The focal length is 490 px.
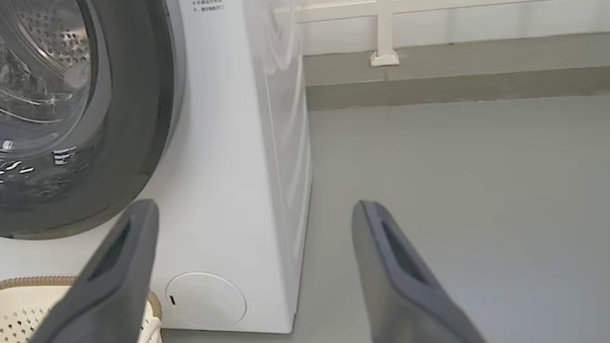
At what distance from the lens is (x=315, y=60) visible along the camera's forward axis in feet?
4.319

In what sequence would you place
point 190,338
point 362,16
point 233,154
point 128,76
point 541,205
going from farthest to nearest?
point 362,16 > point 541,205 > point 190,338 > point 233,154 > point 128,76

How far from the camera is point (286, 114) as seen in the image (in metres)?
0.637

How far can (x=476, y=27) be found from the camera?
1335 millimetres

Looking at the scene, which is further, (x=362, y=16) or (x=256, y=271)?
(x=362, y=16)

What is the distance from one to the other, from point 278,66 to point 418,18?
0.862 metres

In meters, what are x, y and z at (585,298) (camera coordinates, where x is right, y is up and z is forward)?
(0.368, -0.167, 0.707)

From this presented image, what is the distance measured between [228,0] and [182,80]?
0.086 m

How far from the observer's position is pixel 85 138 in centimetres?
48.6

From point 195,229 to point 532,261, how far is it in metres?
0.507

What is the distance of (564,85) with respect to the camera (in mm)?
1214

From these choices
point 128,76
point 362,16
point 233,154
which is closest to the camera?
point 128,76

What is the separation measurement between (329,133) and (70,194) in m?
0.746

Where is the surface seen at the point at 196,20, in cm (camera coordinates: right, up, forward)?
(-9.8, 13.8, 43.2)

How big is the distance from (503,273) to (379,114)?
0.565 metres

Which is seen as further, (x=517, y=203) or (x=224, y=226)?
(x=517, y=203)

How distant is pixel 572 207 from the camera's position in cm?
87.7

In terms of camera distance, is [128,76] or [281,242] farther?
[281,242]

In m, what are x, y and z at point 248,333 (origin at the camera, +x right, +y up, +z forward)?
(-0.079, -0.223, 0.688)

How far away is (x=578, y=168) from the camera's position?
38.38 inches

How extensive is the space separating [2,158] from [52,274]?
0.177 m

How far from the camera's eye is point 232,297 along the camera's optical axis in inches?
24.59

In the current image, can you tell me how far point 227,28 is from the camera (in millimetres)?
435
